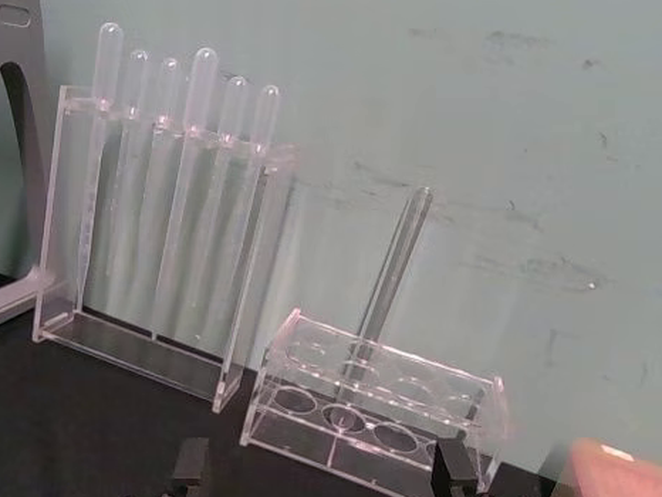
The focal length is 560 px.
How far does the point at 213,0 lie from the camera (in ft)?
1.286

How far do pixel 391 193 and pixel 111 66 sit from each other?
205mm

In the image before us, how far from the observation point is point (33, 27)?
358 mm

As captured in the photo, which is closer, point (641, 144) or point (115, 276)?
point (641, 144)

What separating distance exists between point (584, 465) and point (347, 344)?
0.175m

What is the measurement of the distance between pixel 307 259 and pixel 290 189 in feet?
0.176

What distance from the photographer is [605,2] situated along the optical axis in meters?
0.344

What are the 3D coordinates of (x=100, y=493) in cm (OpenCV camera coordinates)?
(-12.4, 13.1, 28.5)

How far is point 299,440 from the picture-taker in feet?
1.221

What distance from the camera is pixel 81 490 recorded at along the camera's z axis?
283mm

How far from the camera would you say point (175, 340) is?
45.7cm

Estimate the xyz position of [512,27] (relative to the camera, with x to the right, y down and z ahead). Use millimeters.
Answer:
(111, -135, 357)

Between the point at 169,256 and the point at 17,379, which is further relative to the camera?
the point at 169,256

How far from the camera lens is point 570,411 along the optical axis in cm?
40.5

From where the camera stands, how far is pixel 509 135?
37.1cm

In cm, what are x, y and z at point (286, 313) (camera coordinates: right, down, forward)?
(-3.5, 5.1, 43.6)

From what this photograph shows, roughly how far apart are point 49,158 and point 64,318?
12.4cm

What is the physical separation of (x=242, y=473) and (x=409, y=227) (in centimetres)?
19.9

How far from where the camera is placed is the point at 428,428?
0.420m

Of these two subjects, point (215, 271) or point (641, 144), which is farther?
point (215, 271)

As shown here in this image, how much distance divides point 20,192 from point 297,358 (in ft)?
0.912
